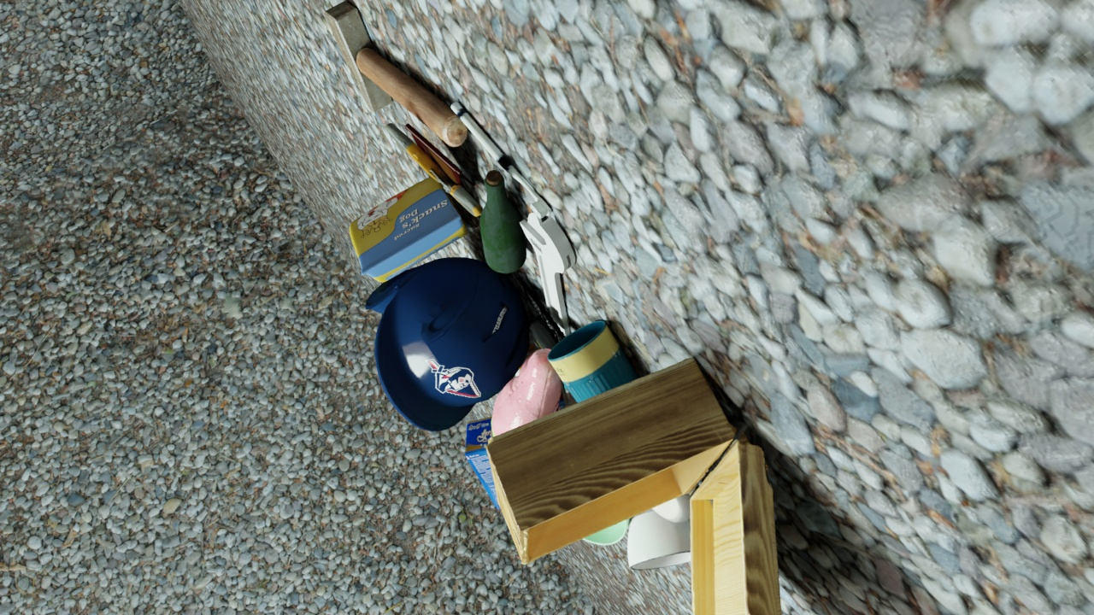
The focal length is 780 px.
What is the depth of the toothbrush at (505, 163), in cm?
90.3
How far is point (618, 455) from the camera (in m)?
1.027
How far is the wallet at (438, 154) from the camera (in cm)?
102.1
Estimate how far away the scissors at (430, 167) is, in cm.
104.5
